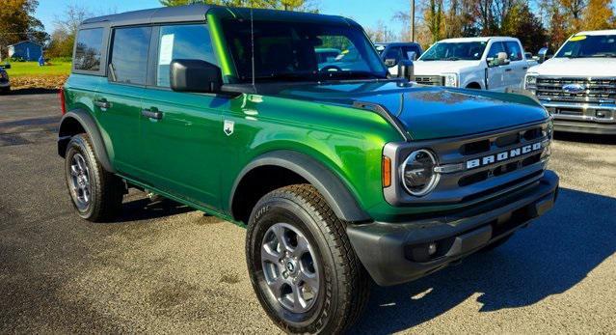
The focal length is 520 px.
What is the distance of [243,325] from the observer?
3.12 m

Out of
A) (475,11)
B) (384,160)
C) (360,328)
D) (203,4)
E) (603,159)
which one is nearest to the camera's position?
(384,160)

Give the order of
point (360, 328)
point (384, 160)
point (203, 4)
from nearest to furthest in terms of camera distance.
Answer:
point (384, 160), point (360, 328), point (203, 4)

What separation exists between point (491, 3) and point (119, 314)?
152 ft

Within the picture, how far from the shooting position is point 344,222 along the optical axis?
8.71ft

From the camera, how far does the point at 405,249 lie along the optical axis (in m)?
2.47

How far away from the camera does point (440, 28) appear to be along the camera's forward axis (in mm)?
39938

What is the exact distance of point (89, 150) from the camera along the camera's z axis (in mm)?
4742

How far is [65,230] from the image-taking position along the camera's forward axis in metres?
4.86

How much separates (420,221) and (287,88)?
136cm

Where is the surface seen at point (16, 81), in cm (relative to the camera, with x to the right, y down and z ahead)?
(-1638, -483, 2919)

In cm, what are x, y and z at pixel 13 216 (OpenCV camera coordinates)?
(-300, 50, 529)

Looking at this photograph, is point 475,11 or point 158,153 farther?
point 475,11

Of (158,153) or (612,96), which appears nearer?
(158,153)

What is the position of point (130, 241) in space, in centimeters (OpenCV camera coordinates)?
(-155, 65, 453)

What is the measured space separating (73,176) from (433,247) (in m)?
4.00

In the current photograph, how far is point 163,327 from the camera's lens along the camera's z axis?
10.2ft

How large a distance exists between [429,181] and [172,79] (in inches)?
65.3

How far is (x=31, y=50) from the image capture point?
7038 centimetres

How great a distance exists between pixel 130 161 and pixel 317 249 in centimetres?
220

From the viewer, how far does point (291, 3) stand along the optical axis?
2347cm

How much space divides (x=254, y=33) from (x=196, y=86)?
0.77 metres

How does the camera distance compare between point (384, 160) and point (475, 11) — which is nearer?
point (384, 160)
